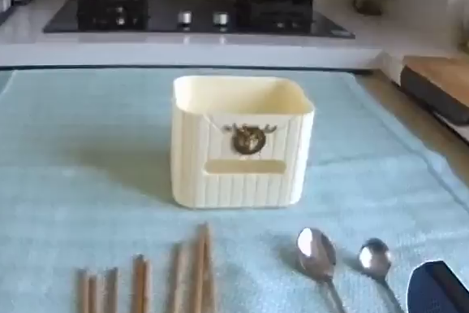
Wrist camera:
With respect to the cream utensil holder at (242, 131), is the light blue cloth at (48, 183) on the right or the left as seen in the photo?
Left.
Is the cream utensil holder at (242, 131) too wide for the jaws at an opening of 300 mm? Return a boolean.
False
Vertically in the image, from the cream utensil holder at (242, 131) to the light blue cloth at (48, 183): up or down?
Down.
